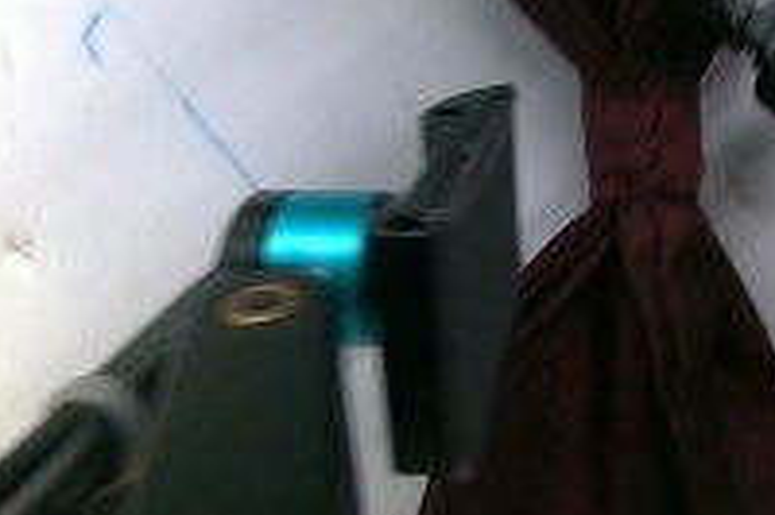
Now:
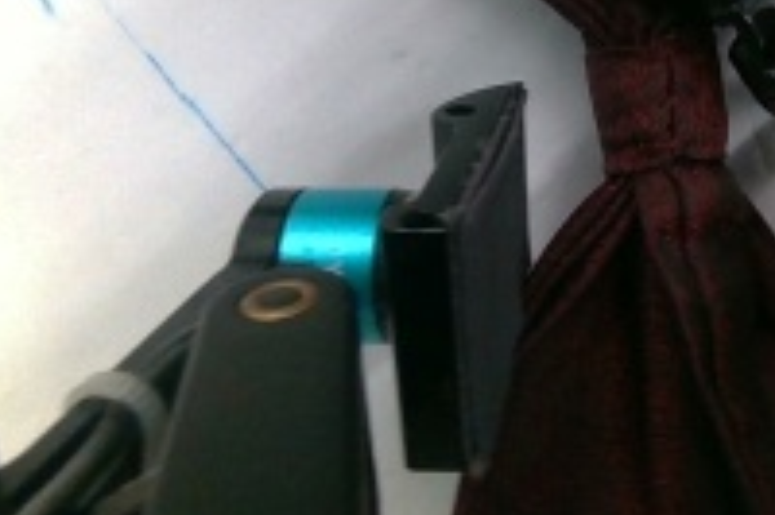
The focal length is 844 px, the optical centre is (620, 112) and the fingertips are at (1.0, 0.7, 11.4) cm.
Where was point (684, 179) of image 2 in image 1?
[661, 210]
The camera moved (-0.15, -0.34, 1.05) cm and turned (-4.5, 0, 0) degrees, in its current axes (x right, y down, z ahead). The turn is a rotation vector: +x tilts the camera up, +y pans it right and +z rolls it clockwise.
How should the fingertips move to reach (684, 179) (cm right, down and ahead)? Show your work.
Match in image 1: (661, 210)
Lens distortion: small
Without the rotation = (661, 210) rotated by (4.5, 0, 0) degrees = (661, 143)
Shift in y = 143 - 179 = -36 px
Pixels from centre = 143 - 112 = 31 px
Depth = (focal length × move down - pixels from centre × move ahead) / shift = (844 × (-0.34) - 31 × 1.05) / (-36) = (-286.96 - 32.55) / (-36) = -319.51 / (-36) = 8.9 cm
Right of the camera = (x - centre x) × depth / focal length = (684 - 620) × 8.9 / 844 = 0.7 cm
Down from the camera = (y - centre y) × depth / focal length = (179 - 112) × 8.9 / 844 = 0.7 cm
Offset = (right, down, depth) - fingertips = (0.7, 0.7, 8.9) - (1.0, 0.7, 11.4) = (-0.3, 0.0, -2.5) cm
Would closing now pinch that exact spot? yes
